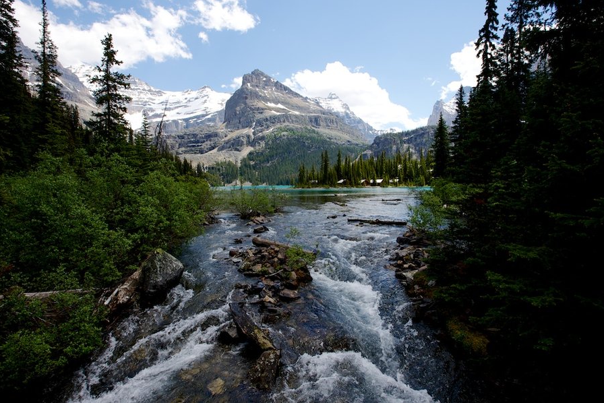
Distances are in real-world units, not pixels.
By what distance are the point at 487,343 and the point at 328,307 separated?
265 inches

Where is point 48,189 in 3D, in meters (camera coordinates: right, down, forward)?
(-11.33, -0.53, 10.97)

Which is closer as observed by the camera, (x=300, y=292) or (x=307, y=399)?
(x=307, y=399)

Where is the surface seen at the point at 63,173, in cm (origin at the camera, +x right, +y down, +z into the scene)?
(-1248, -146, 1284)

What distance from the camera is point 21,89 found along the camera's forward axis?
1274 inches

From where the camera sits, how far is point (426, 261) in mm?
11375

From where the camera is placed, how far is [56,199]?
10842mm

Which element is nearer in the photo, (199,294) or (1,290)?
(1,290)

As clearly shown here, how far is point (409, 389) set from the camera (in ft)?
26.1

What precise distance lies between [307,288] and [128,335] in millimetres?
8901

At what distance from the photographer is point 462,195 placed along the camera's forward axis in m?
11.8

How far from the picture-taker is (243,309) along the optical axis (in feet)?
39.9

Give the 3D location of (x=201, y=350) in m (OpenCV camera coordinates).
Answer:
(-4.03, 5.94, 9.80)

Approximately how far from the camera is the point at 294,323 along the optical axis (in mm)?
11397

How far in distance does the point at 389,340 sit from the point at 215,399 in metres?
6.95

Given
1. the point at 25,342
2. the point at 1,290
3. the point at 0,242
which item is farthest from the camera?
the point at 0,242

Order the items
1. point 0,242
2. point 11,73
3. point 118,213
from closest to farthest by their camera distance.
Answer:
point 0,242 < point 118,213 < point 11,73

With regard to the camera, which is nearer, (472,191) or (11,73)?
(472,191)

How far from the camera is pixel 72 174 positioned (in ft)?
48.8

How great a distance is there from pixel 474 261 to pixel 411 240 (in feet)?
43.3

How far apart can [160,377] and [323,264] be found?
12.1 metres

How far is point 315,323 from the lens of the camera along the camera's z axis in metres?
11.4

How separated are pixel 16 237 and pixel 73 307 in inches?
151
